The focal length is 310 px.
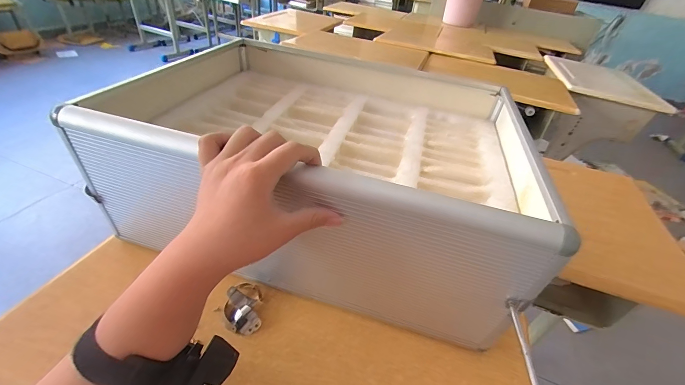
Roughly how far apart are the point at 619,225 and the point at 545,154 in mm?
959

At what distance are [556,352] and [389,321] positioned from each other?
3.844 ft

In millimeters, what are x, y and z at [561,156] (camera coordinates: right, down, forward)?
(1016, -166, 1416)

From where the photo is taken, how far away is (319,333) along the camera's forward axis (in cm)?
36.0

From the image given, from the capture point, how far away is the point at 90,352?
0.221 m

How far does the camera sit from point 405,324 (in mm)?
378

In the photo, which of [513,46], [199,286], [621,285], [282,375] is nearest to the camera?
[199,286]

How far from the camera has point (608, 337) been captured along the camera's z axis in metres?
1.151

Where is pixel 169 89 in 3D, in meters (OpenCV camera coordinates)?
(-0.257, -0.153, 0.454)

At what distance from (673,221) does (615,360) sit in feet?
3.683

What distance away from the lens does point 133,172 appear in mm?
403

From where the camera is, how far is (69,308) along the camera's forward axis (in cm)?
37.4

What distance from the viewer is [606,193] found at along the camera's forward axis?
651 mm

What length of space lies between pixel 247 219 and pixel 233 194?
2.2 centimetres

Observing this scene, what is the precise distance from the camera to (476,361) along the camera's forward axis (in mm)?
350

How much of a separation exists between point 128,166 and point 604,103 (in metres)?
1.668

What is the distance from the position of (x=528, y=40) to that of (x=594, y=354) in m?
1.779

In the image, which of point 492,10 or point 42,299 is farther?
point 492,10

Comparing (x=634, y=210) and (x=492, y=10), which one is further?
(x=492, y=10)

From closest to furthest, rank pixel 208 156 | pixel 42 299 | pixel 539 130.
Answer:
pixel 208 156, pixel 42 299, pixel 539 130

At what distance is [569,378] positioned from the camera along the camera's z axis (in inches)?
44.51

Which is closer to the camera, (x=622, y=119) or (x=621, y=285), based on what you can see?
(x=621, y=285)

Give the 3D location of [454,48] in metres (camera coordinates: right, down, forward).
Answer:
(0.691, -0.887, 1.879)
